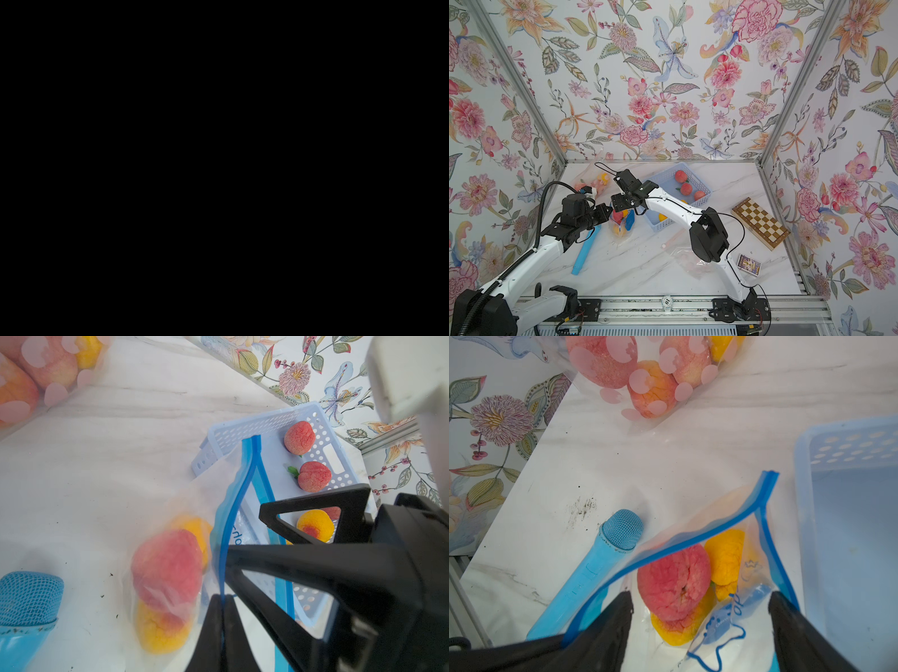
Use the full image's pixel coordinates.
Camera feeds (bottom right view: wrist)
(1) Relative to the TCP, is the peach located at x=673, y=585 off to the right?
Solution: No
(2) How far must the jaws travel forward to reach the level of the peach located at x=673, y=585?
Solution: Approx. 37 millimeters
